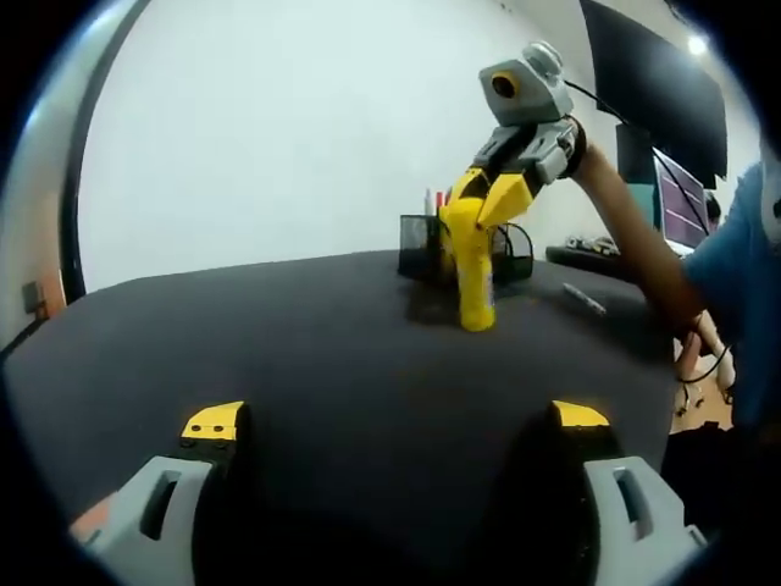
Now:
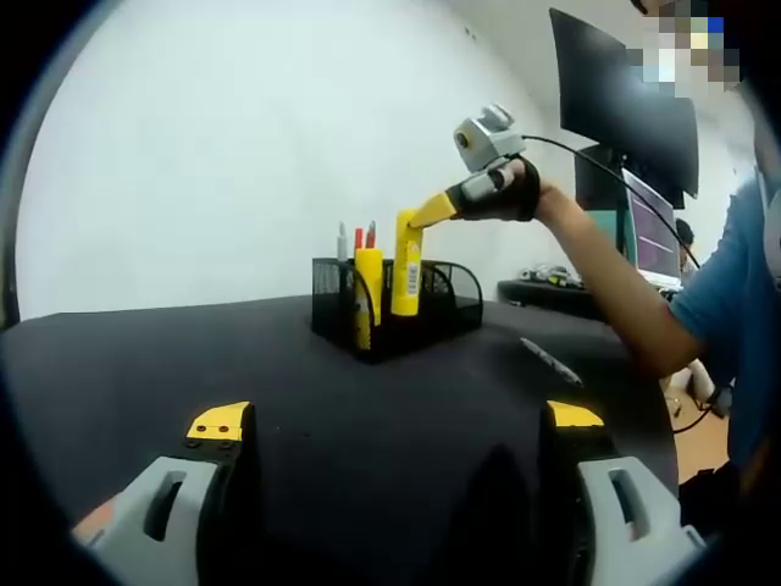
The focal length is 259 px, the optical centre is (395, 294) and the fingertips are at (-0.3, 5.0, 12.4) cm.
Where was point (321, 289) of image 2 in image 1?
[409, 243]
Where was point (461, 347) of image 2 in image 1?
[517, 299]
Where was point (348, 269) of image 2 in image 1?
[435, 222]
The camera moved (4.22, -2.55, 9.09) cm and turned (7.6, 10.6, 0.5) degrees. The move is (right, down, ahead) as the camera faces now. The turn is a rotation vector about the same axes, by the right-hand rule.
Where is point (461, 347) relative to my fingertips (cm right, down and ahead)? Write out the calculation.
Match in image 1: (517, 299)
Lens distortion: too large to triangulate
Depth ≈ 30.6 cm
Right of the camera ≈ 8.2 cm
Down from the camera ≈ 6.5 cm
From the fingertips = (right, down, depth) - fingertips = (8.2, 6.5, 30.6) - (-0.3, 5.0, 12.4) = (8.5, 1.5, 18.2) cm
Would closing now pinch that exact spot? no
